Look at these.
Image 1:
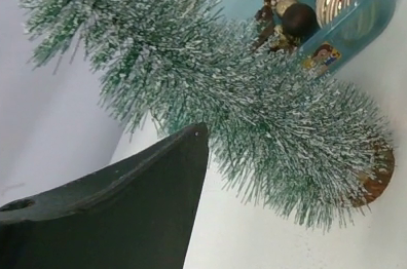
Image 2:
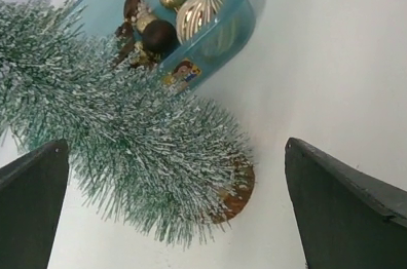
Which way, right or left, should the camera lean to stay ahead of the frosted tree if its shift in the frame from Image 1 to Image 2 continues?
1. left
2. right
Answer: 1. left
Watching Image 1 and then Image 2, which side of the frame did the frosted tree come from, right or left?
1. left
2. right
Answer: 2. right
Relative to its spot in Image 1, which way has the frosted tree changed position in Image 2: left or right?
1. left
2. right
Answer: 1. left
